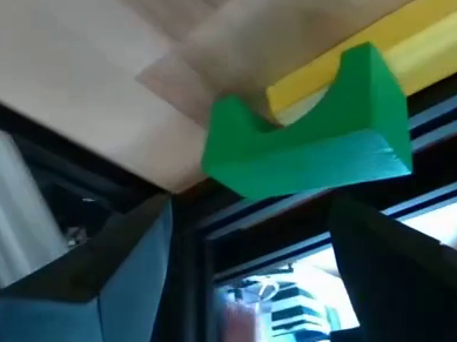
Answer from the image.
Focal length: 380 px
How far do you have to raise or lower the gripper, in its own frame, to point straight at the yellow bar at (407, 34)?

up 4.8 centimeters

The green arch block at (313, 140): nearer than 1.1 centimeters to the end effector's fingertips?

no

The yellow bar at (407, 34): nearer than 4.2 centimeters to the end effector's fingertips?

no

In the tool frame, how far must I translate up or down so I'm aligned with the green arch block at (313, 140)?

up 2.1 centimeters

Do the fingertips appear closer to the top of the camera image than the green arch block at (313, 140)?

no

